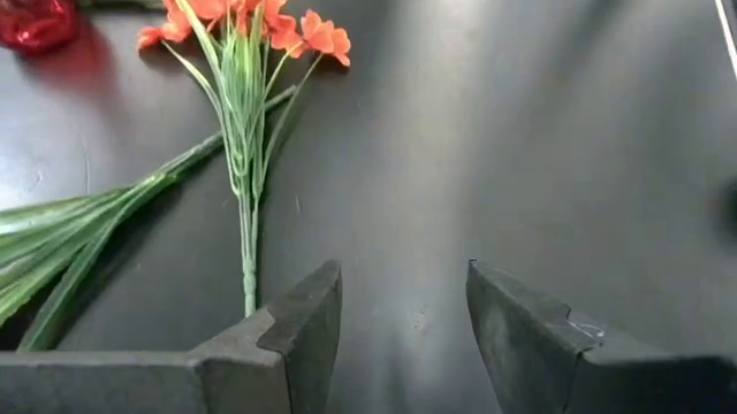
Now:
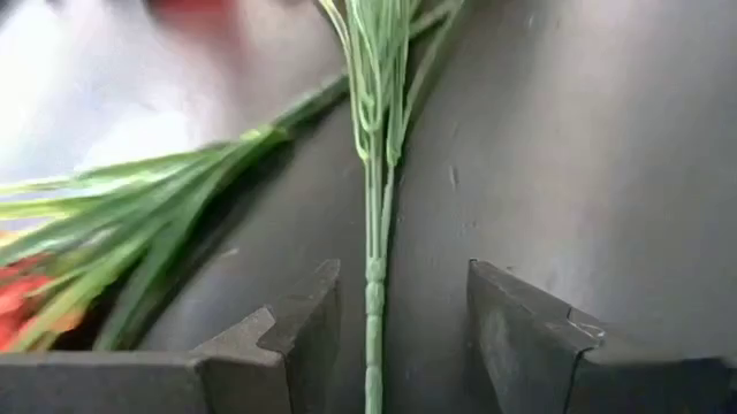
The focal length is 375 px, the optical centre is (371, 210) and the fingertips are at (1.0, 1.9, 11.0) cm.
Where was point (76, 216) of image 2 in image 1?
out of view
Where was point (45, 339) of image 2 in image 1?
out of view
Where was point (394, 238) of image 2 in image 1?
[261, 244]
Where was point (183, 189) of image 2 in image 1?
[94, 222]
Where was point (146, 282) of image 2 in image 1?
[61, 298]
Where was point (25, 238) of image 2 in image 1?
out of view
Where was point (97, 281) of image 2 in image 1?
[14, 300]
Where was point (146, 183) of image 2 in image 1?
[59, 219]
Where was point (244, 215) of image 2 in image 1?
[144, 240]
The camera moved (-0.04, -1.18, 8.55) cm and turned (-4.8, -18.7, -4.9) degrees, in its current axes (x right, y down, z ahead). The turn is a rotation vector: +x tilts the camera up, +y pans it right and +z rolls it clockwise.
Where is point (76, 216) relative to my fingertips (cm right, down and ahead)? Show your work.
In image 1: out of view, so can't triangulate
Depth by eye ≈ 16.1 cm
Right of the camera ≈ -12.9 cm
Down from the camera ≈ 0.3 cm
From the fingertips = (right, down, depth) − fingertips = (-12.9, 0.3, 16.1) − (1.0, 1.9, 11.0) = (-13.9, -1.6, 5.1) cm
Would closing now pinch that exact spot? no
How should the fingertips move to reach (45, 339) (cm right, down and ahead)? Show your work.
In image 1: out of view, so can't triangulate
Depth by eye ≈ 14.5 cm
Right of the camera ≈ -12.8 cm
Down from the camera ≈ 5.1 cm
From the fingertips = (right, down, depth) − fingertips = (-12.8, 5.1, 14.5) − (1.0, 1.9, 11.0) = (-13.8, 3.2, 3.5) cm
Would closing now pinch that exact spot? no
